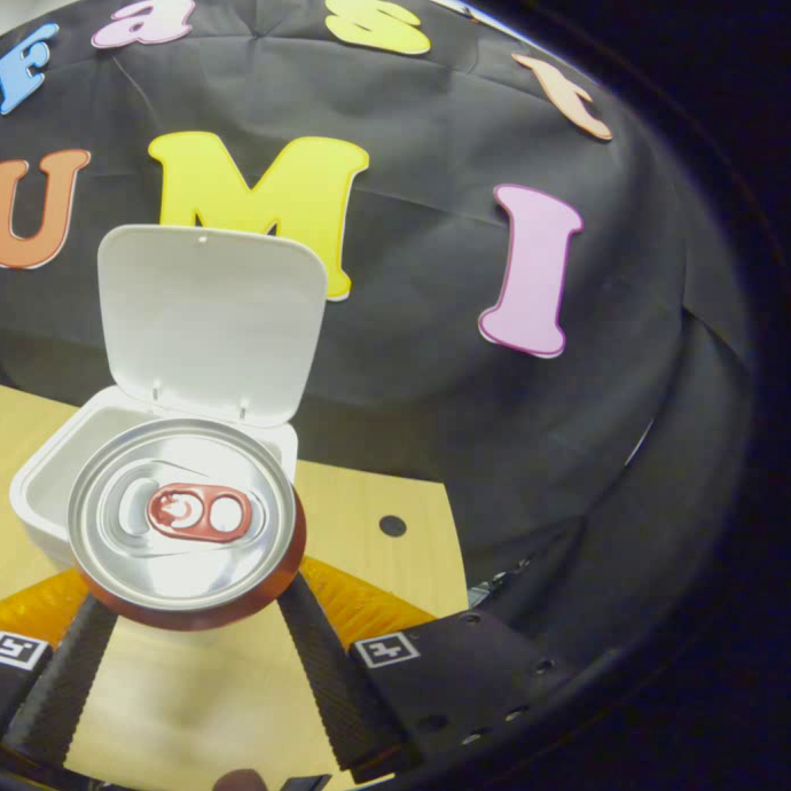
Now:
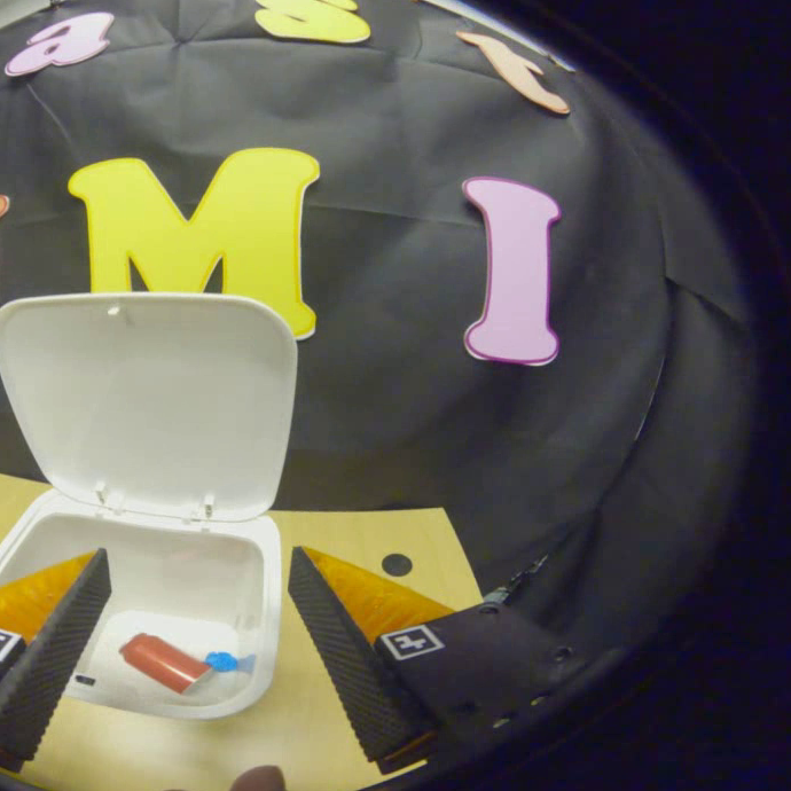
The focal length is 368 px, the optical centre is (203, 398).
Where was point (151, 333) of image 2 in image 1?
[223, 263]
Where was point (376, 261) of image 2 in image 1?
[409, 244]
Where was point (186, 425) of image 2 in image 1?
[234, 335]
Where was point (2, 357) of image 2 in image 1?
[101, 268]
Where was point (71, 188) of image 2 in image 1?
[151, 151]
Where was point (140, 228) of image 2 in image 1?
[209, 191]
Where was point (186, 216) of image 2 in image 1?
[249, 185]
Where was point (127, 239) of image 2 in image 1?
[196, 198]
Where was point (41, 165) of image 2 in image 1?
[122, 129]
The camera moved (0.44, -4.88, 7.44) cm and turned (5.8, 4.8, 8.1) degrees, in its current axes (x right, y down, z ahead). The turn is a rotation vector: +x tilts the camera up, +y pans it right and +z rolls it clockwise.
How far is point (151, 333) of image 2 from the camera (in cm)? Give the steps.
Match in image 1: (223, 263)
Lens distortion: too large to triangulate
Depth ≈ 19.4 cm
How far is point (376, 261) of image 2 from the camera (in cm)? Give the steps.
Match in image 1: (409, 244)
Lens distortion: too large to triangulate
Depth ≈ 40.3 cm
